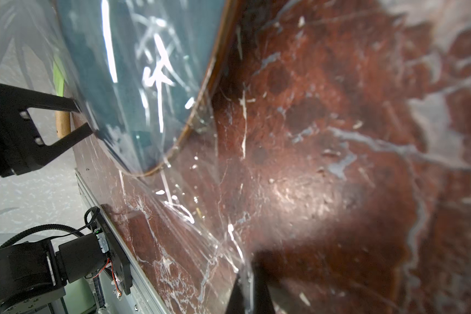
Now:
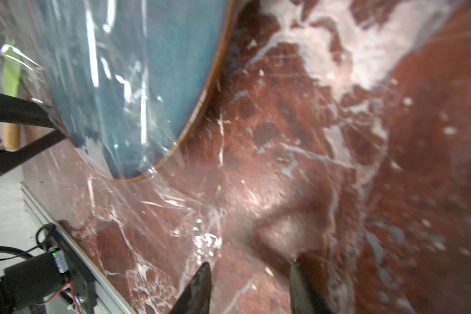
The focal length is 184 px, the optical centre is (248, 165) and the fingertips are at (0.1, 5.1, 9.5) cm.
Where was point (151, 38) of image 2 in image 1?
out of view
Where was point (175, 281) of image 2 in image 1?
[196, 281]
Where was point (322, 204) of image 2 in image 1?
[396, 223]
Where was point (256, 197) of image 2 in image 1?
[289, 202]
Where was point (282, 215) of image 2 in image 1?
[326, 231]
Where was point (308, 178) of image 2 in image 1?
[373, 181]
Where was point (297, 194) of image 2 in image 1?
[353, 205]
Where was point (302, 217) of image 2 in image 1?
[359, 237]
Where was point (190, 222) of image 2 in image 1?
[208, 224]
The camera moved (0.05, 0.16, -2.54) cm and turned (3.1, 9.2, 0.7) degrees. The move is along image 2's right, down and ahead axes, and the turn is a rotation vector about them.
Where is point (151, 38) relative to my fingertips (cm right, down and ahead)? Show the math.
In image 1: out of view, so can't triangulate
Depth ≈ 9.1 cm
Right of the camera ≈ -4.8 cm
Down from the camera ≈ -5.9 cm
From the fingertips = (right, down, depth) - fingertips = (-4.8, -5.9, 9.1) - (0.1, 5.1, 9.5) = (-4.9, -11.0, -0.4) cm
Between the fingers? no
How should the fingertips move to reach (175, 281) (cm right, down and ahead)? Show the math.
In image 1: (196, 281)
Lens distortion: small
Corrected for the turn = (196, 281) rotated by (-3.1, -9.2, -0.7) degrees = (161, 304)
Shift in y = 304 - 281 = 23 px
Pixels from centre = 304 - 165 = 139 px
Depth = (focal length × move down - pixels from centre × move ahead) / shift = (184 × 0.16 - 139 × (-2.54)) / 23 = (29.44 - (-353.06)) / 23 = 382.5 / 23 = 16.6 cm
Right of the camera ≈ -6.6 cm
Down from the camera ≈ 9.7 cm
From the fingertips = (right, down, depth) - fingertips = (-6.6, 9.7, 16.6) - (0.1, 5.1, 9.5) = (-6.7, 4.6, 7.1) cm
Between the fingers? no
